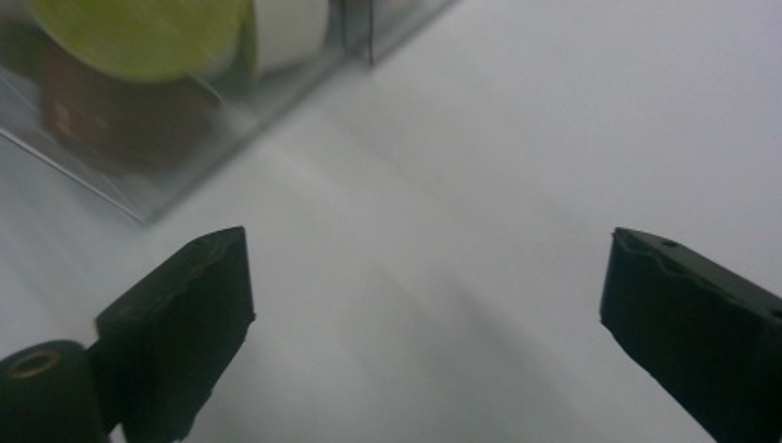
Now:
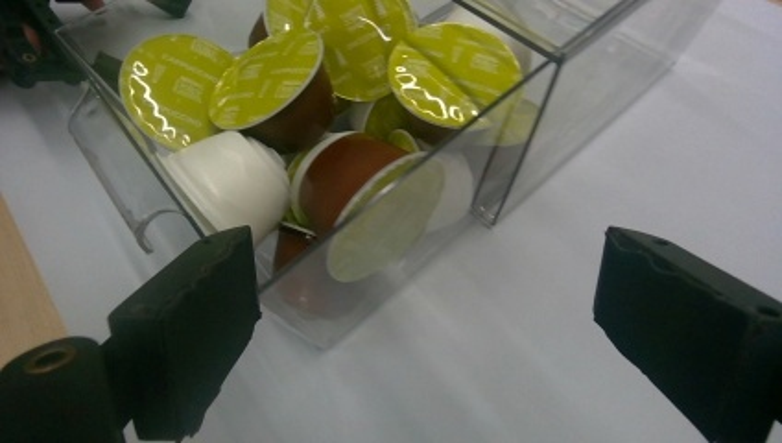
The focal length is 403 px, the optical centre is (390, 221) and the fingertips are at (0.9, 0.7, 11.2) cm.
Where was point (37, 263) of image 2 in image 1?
out of view
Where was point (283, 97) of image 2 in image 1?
out of view
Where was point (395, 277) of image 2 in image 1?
[238, 127]
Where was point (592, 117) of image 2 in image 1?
out of view
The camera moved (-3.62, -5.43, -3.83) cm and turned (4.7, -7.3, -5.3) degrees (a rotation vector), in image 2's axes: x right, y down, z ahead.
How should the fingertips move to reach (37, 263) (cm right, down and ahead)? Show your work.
Match in image 1: out of view, so can't triangulate
Depth ≈ 21.5 cm
Right of the camera ≈ -19.0 cm
Down from the camera ≈ 2.3 cm
From the fingertips = (right, down, depth) - fingertips = (-19.0, 2.3, 21.5) - (0.9, 0.7, 11.2) = (-19.9, 1.6, 10.3) cm
If I closed now, would that point be between the fingertips? no
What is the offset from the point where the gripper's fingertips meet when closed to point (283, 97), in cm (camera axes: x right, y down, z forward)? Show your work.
Match in image 1: out of view, so can't triangulate
Depth ≈ 14.3 cm
Right of the camera = (x - centre x) × depth / focal length = (283 - 390) × 14.3 / 403 = -3.8 cm
Down from the camera = (y - centre y) × depth / focal length = (97 - 221) × 14.3 / 403 = -4.4 cm
From the fingertips = (right, down, depth) - fingertips = (-3.8, -4.4, 14.3) - (0.9, 0.7, 11.2) = (-4.7, -5.1, 3.1) cm
If I closed now, would that point be between the fingertips? no
